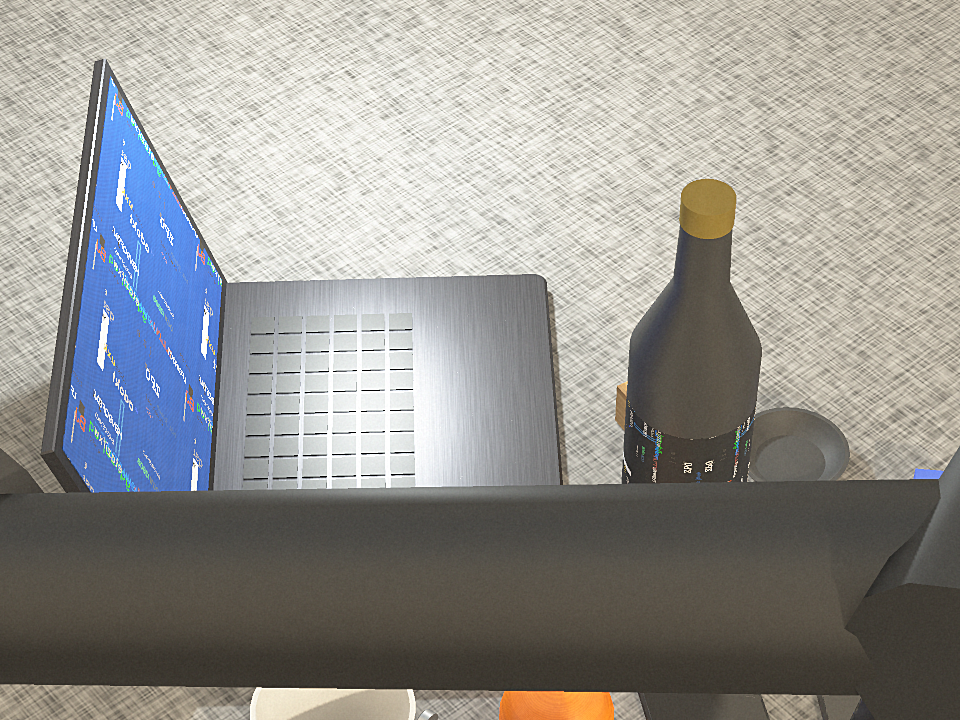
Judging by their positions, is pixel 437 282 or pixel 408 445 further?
pixel 437 282

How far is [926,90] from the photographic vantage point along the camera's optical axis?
175.6cm

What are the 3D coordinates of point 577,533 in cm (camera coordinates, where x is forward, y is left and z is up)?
(73.1, -3.2, -5.6)

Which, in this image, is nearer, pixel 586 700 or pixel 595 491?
pixel 595 491

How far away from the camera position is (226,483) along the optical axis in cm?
145.9

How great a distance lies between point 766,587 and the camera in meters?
0.706

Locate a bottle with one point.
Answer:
(694, 359)

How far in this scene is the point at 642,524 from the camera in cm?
72.7

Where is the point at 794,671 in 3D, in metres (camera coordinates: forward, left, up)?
(0.713, -0.099, -0.098)

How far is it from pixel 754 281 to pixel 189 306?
40.3 cm

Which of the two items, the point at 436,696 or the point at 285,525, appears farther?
the point at 436,696

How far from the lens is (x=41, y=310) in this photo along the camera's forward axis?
159.0cm

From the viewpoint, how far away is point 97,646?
78.3 centimetres

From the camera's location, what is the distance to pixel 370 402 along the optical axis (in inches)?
59.35

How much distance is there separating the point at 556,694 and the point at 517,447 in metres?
0.240

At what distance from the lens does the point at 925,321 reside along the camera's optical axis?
5.173 feet

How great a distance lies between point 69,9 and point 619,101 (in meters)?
0.458

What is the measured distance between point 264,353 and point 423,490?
783 mm
